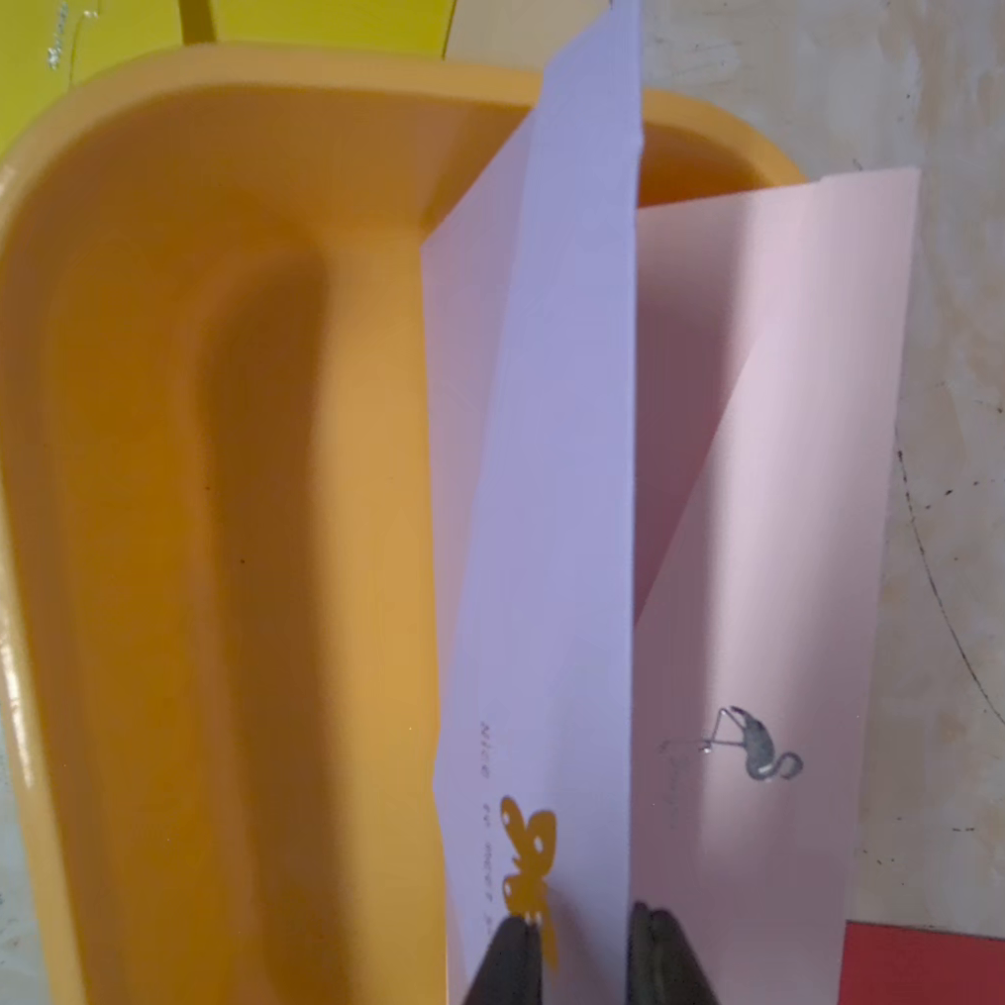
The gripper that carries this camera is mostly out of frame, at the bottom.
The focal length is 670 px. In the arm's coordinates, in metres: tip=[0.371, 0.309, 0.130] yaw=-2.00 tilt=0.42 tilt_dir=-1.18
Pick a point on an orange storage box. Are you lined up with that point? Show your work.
Orange storage box: at (187, 307)
Where the gripper would land: (588, 951)
Gap right in the image ≈ -0.067 m
Gap up in the image ≈ 0.096 m
Image right, in the arm's axes = (cos(yaw), sin(yaw)) = (cos(-2.00), sin(-2.00)) = (-0.416, -0.909)
Image up, in the arm's axes = (-sin(yaw), cos(yaw)) = (0.909, -0.416)
Move = gap right × image right + gap up × image up = -0.067 × (-0.416, -0.909) + 0.096 × (0.909, -0.416) = (0.115, 0.021) m
New position = tip + move = (0.371, 0.309) + (0.115, 0.021) = (0.486, 0.330) m
Distance to move = √(0.115² + 0.021²) = 0.117 m
Lined up (within 0.02 m)? 0.117 ≥ 0.02, so no
